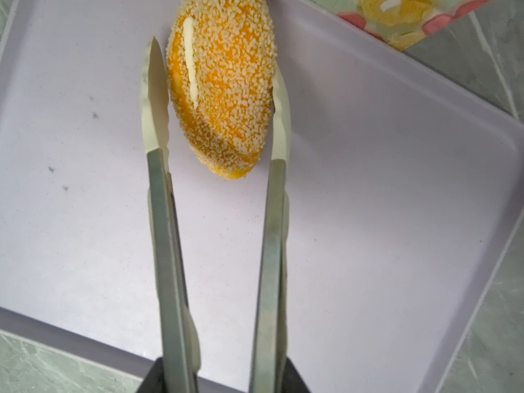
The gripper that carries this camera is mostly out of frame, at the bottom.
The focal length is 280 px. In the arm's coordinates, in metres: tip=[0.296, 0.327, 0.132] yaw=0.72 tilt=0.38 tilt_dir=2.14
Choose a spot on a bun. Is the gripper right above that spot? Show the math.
Bun: at (220, 92)
Spot straight below the gripper: (208, 269)
Gap right in the picture: about 0.005 m
Gap up in the picture: about 0.105 m
Picture right, in the arm's axes = (cos(yaw), sin(yaw)) = (cos(0.72), sin(0.72)) = (0.752, 0.659)
Picture up, in the arm's axes = (-sin(yaw), cos(yaw)) = (-0.659, 0.752)
Move = gap right * picture right + gap up * picture up = 0.005 * (0.752, 0.659) + 0.105 * (-0.659, 0.752) = (-0.065, 0.082) m
Target = tip + move = (0.296, 0.327) + (-0.065, 0.082) = (0.231, 0.409) m
Length of the move = sqrt((-0.065)^2 + 0.082^2) = 0.105 m
Lined up (within 0.02 m)? 0.105 >= 0.02, so no
